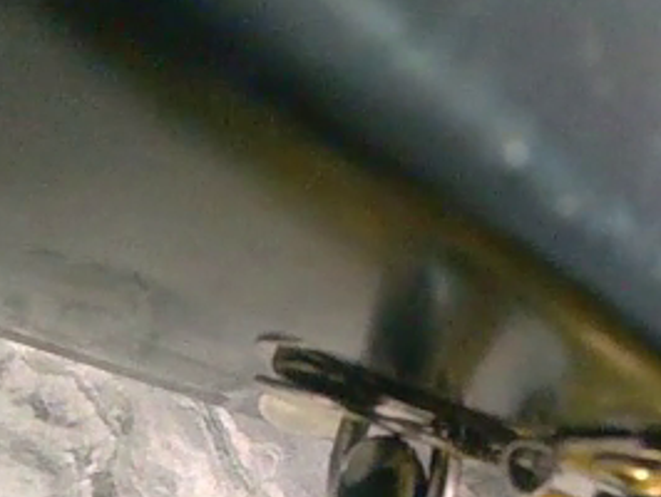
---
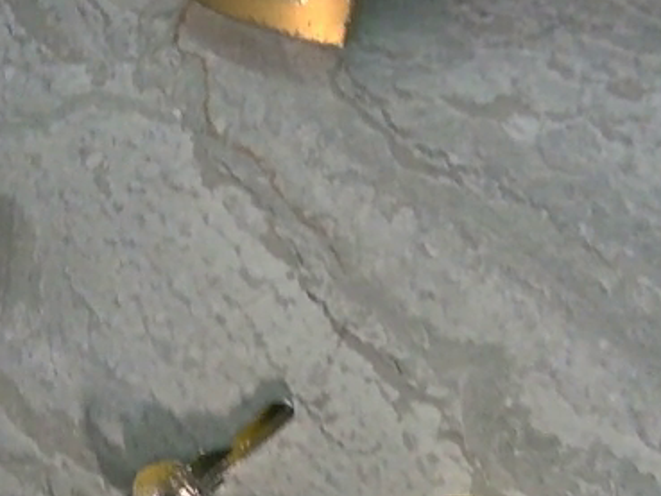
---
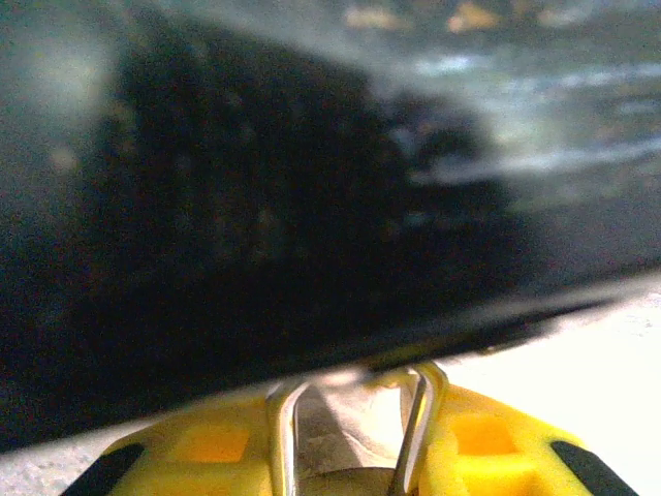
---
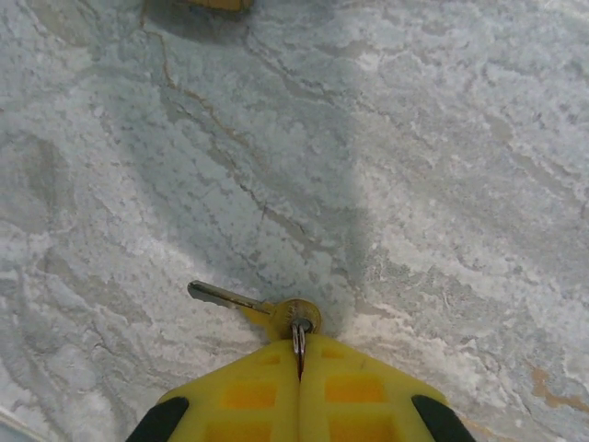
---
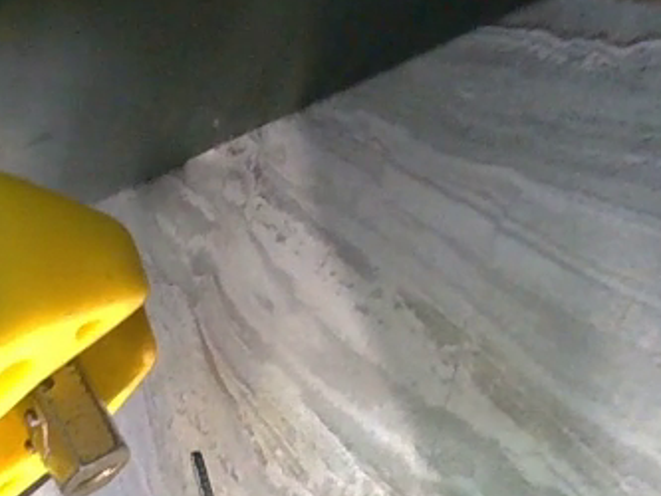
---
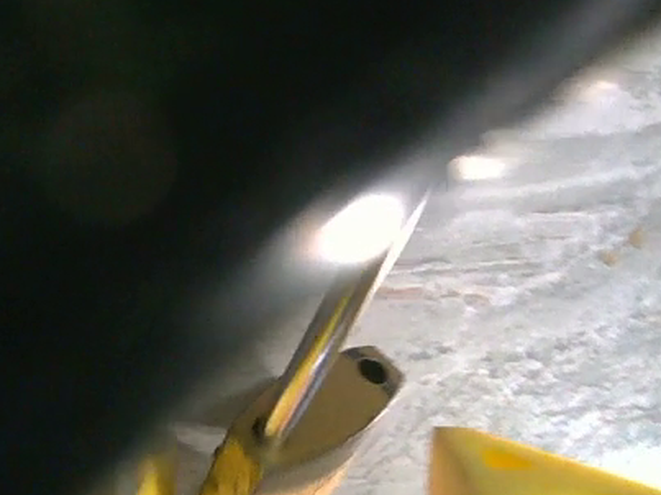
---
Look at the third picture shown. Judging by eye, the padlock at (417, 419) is 2.8 inches from the camera.
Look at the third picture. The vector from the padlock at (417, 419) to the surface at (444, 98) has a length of 3.6 inches.
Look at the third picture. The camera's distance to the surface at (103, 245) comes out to 3.8 inches.
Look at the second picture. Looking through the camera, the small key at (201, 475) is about 4.7 inches away.
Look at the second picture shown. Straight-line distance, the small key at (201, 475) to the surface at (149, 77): 2.8 inches.
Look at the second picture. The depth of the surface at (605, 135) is 4.6 inches.
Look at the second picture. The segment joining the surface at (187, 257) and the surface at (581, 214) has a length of 2.6 inches.
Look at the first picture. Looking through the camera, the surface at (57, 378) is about 4.3 inches away.
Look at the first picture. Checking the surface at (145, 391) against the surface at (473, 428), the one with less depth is the surface at (473, 428).
